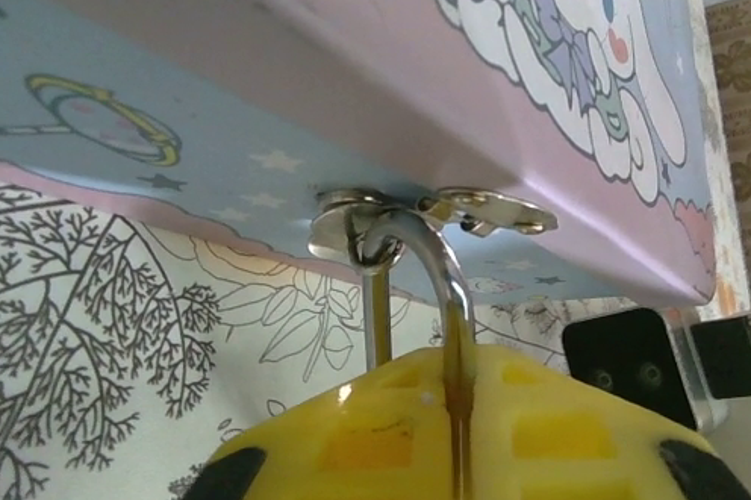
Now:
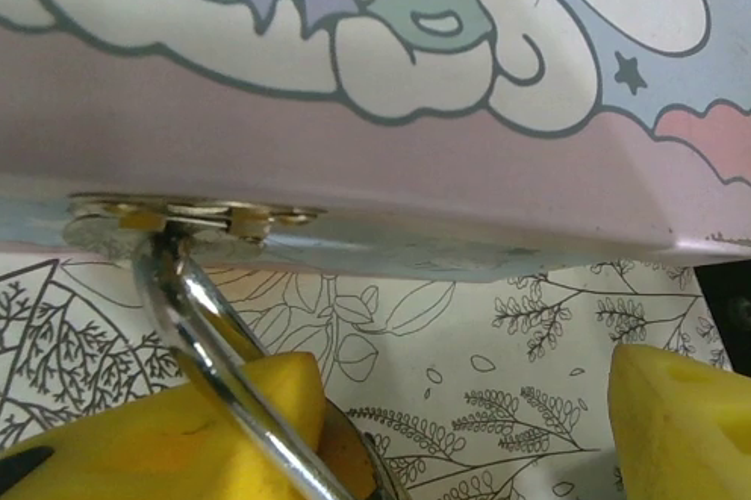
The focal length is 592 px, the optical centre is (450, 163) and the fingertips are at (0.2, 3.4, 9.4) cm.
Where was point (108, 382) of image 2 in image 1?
[150, 325]
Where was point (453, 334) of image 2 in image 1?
[403, 342]
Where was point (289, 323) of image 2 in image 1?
[295, 304]
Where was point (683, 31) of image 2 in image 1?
[679, 150]
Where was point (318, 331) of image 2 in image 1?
[313, 317]
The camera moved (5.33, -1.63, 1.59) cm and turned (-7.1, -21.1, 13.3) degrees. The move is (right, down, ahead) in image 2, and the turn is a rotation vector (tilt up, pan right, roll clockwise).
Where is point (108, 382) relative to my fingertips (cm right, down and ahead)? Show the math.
Same point in image 1: (150, 325)
Lens distortion: small
Corrected for the turn = (150, 325) rotated by (7.1, 21.1, -13.3) degrees = (424, 270)
Disparity in x = 424 − 108 = 316 px
Pixels from centre = 424 − 450 = -26 px
Depth = (focal length × move right − pixels from centre × move ahead) ÷ disparity = (592 × 5.33 − (-26) × 1.59) ÷ 316 = (3155.36 − (-41.34)) ÷ 316 = 3196.7 ÷ 316 = 10.1 cm
Right of the camera = (x − centre x) × depth ÷ focal length = (108 − 450) × 10.1 ÷ 592 = -5.8 cm
Down from the camera = (y − centre y) × depth ÷ focal length = (382 − 163) × 10.1 ÷ 592 = 3.7 cm
From the fingertips = (right, down, depth) − fingertips = (-5.8, 3.7, 10.1) − (0.2, 3.4, 9.4) = (-6.0, 0.3, 0.7) cm
If I closed now, would that point be between the fingertips? no
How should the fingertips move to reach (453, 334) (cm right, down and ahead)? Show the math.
Same point in image 1: (403, 342)
Lens distortion: small
Corrected for the turn = (403, 342) rotated by (7.1, 21.1, -13.3) degrees = (658, 252)
Disparity in x = 658 − 453 = 205 px
Pixels from centre = 658 − 450 = 208 px
Depth = (focal length × move right − pixels from centre × move ahead) ÷ disparity = (592 × 5.33 − 208 × 1.59) ÷ 205 = (3155.36 − 330.72) ÷ 205 = 2824.64 ÷ 205 = 13.8 cm
Right of the camera = (x − centre x) × depth ÷ focal length = (453 − 450) × 13.8 ÷ 592 = 0.1 cm
Down from the camera = (y − centre y) × depth ÷ focal length = (334 − 163) × 13.8 ÷ 592 = 4.0 cm
From the fingertips = (right, down, depth) − fingertips = (0.1, 4.0, 13.8) − (0.2, 3.4, 9.4) = (-0.1, 0.6, 4.4) cm
If I closed now, would that point be between the fingertips? no
